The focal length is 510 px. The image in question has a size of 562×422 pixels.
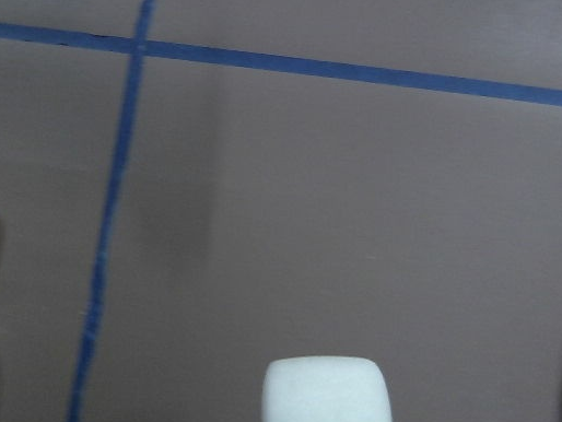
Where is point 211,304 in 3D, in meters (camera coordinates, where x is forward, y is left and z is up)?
(0.311, 0.042, -0.057)

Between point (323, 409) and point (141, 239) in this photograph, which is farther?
point (141, 239)

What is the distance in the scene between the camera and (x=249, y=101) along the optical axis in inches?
12.40

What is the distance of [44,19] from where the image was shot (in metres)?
0.320

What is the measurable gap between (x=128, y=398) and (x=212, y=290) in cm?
8.2

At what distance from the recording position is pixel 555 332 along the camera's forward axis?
0.305 meters

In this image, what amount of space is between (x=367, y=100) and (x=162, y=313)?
182 millimetres

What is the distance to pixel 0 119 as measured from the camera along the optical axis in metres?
0.318

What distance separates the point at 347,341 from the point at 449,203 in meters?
0.105

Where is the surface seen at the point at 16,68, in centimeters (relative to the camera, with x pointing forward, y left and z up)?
(31.9, 16.5, 8.9)

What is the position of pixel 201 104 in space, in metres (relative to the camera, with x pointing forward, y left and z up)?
(0.316, 0.049, 0.066)

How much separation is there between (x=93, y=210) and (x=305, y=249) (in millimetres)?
132

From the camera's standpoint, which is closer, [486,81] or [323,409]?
[323,409]

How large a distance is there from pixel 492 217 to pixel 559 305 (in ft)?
0.218

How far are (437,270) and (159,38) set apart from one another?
224 mm

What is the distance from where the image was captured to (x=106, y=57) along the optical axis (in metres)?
0.318

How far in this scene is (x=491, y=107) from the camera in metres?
0.311

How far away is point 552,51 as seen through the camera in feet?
1.020

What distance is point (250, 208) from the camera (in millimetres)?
313

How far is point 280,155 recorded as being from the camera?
1.028ft

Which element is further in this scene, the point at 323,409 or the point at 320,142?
the point at 320,142
